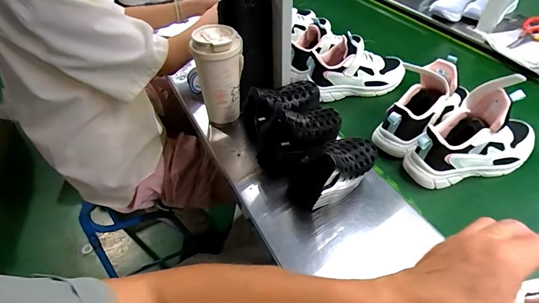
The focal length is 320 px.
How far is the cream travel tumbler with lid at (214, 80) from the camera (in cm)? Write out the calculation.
Edge pixels: (207, 24), (233, 122)
True size parallel to the image plane ≈ 19.4 cm
Size in pixels = √((233 − 207)² + (122 − 24)²) = 101 px
Distance from the camera = focal length × true size / size in pixels = 320 × 19.4 / 101 = 61.5 cm
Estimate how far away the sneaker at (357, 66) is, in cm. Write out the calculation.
Edge pixels: (310, 68), (405, 69)
True size parallel to the image plane ≈ 22.0 cm
Size in pixels = √((405 − 310)² + (69 − 68)²) = 95 px
Distance from the camera = focal length × true size / size in pixels = 320 × 22.0 / 95 = 74.1 cm
